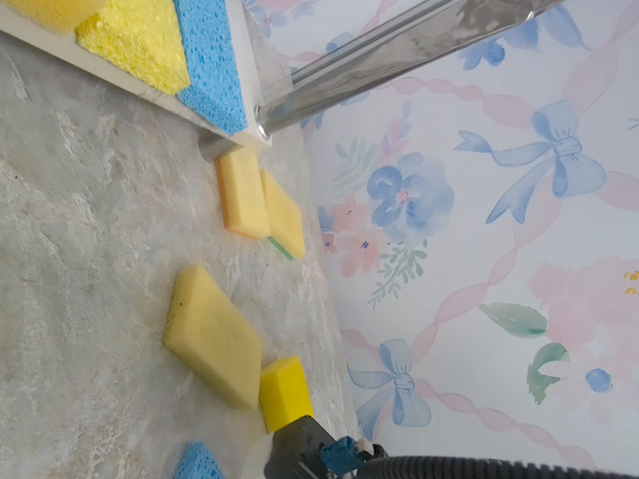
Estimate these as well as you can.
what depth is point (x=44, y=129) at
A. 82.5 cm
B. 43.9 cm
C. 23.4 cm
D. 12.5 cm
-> C
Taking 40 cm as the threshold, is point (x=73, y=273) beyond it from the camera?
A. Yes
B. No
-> B
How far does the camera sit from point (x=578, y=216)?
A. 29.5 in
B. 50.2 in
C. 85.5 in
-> A
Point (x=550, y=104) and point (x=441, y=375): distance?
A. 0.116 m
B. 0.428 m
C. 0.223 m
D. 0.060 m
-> B
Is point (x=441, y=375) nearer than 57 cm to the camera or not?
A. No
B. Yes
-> A
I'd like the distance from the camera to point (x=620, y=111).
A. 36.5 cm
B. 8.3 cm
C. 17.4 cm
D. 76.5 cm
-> D
